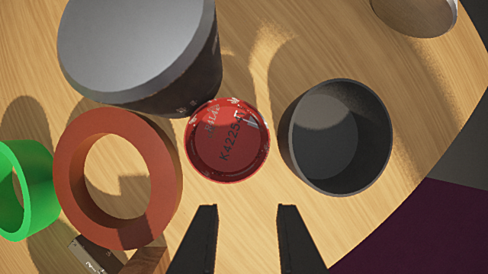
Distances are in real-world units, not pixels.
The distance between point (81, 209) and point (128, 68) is 0.151 m.
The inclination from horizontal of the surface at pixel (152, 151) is 0°.
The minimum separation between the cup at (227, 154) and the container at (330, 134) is 0.010 m.
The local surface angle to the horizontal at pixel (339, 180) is 87°.
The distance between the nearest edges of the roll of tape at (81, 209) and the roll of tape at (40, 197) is 0.011 m.
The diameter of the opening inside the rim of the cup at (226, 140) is 0.052 m.
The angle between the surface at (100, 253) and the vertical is 0°.
